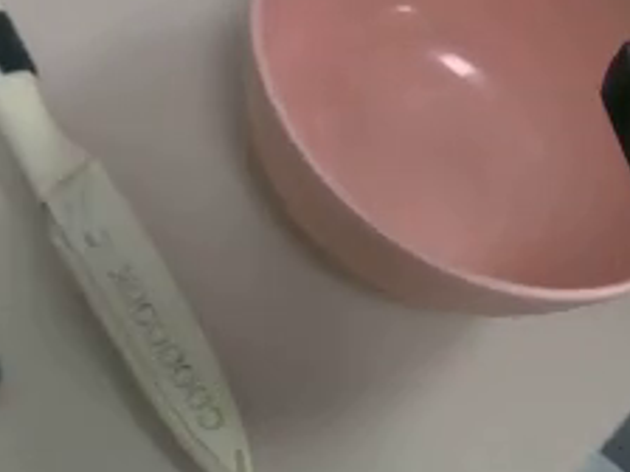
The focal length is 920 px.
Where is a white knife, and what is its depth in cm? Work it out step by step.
Position in the image: (105, 251)
Edge pixels: (61, 250), (131, 208)
Size in pixels = √((131 - 61)² + (250 - 208)²) = 82 px
Real size ≈ 2.6 cm
Distance from the camera = focal length × real size / size in pixels = 920 × 2.6 / 82 = 29.2 cm
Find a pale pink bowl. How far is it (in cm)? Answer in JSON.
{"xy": [451, 1], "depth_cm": 33.9}
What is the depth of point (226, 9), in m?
0.35
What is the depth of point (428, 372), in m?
0.29
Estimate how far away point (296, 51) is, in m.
0.31
